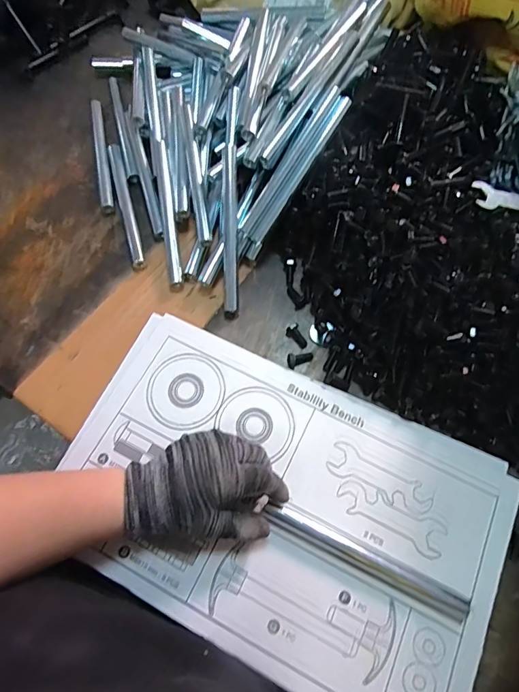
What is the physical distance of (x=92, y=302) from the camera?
45.9 centimetres

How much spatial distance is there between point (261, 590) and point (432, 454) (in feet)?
0.62

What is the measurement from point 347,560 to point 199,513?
136mm

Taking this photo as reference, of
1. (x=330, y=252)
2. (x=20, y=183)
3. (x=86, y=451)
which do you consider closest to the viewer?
(x=86, y=451)

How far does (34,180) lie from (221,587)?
50.3 centimetres

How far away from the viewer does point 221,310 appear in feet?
1.49

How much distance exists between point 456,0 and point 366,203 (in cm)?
25.9

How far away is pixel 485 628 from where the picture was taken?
33.5cm

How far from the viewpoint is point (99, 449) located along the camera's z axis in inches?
15.19

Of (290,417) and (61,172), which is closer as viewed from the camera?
(290,417)

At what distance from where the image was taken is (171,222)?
479 mm

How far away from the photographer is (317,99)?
0.45 metres

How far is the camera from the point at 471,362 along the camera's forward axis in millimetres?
385

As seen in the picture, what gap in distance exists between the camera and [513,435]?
39.3cm

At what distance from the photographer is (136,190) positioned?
1.690ft

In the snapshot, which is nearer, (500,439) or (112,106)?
(500,439)

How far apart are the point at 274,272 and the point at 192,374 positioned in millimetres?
146

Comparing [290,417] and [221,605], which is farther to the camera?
[290,417]

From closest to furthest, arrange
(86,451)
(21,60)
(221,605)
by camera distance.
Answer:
(221,605)
(86,451)
(21,60)

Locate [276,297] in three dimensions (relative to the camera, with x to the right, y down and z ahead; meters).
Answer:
(0.019, -0.052, 0.460)

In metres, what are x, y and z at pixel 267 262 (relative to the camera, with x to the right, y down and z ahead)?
(0.009, -0.093, 0.476)

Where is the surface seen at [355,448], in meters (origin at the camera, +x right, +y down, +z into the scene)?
(0.088, 0.094, 0.391)

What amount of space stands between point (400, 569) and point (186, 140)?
49.1 cm
